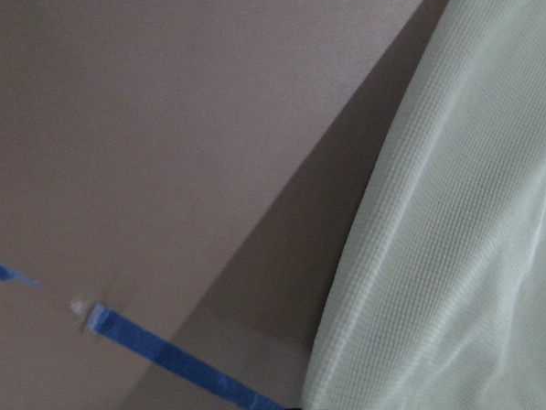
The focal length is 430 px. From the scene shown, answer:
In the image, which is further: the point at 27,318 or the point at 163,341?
the point at 163,341

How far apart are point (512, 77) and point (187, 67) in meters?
0.177

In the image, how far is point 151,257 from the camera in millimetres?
169

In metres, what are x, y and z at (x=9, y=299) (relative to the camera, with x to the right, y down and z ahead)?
(-0.093, 0.033, 0.150)

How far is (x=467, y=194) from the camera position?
0.219 m

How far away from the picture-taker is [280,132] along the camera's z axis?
0.184 m

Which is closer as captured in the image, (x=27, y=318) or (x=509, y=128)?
(x=27, y=318)

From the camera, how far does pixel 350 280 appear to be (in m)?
0.183

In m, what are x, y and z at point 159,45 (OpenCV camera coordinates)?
(-0.042, -0.059, 0.157)

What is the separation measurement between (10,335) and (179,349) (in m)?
0.063

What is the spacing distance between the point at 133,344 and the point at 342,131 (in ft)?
0.421

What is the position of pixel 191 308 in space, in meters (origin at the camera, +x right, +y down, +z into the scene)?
(-0.034, 0.044, 0.180)

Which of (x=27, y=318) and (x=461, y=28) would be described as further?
(x=461, y=28)

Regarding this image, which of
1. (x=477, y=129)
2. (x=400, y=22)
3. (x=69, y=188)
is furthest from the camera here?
(x=477, y=129)

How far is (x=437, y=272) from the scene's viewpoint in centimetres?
21.1

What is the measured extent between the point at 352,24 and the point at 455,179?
0.094 m

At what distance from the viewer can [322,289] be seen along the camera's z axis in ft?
0.677

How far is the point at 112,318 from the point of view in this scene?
166mm

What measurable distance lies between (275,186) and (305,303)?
0.059m

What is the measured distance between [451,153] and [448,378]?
0.122 m

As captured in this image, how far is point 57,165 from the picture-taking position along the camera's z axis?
14.9 centimetres

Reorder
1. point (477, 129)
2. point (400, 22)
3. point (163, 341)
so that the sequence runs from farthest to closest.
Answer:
point (477, 129), point (400, 22), point (163, 341)

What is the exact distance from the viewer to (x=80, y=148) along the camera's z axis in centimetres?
15.2
